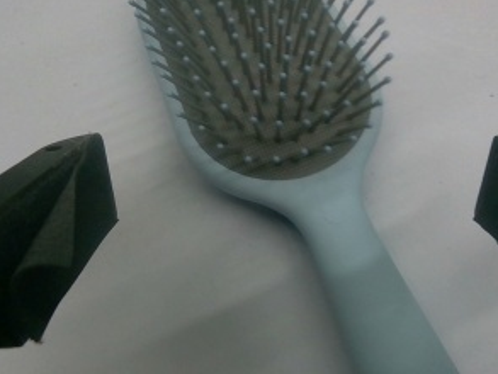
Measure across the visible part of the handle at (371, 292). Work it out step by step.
True size ≈ 2.0 cm
Opposite edges: (336, 313), (399, 277)
Apparent size = √((399 - 336)² + (313 - 277)²) = 73 px
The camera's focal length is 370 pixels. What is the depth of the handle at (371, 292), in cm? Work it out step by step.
Depth = focal length · true size / apparent size = 370 · 2.0 / 73 = 10.1 cm
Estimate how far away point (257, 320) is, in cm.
11.8
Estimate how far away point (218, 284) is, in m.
0.122
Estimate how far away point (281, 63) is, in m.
0.101
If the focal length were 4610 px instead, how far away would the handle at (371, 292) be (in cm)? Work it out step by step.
Depth = focal length · true size / apparent size = 4610 · 2.0 / 73 = 126.3 cm
